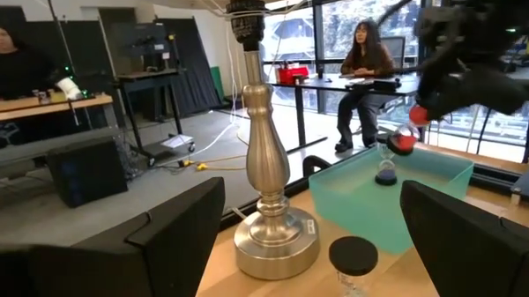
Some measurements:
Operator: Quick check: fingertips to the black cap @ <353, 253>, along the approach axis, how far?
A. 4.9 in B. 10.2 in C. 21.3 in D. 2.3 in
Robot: A.
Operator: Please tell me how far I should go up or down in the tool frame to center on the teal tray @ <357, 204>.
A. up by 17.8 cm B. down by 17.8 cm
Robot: B.
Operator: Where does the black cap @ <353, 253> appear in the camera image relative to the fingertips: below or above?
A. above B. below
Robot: B.
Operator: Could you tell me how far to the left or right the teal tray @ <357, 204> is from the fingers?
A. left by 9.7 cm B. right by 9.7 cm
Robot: B.
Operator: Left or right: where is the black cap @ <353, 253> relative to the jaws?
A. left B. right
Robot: B.
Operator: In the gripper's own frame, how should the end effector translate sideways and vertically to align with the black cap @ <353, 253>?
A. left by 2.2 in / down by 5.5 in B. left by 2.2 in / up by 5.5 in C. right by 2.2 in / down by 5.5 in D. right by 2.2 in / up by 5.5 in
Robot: C.
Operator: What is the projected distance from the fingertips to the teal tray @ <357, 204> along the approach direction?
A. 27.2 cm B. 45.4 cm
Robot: A.
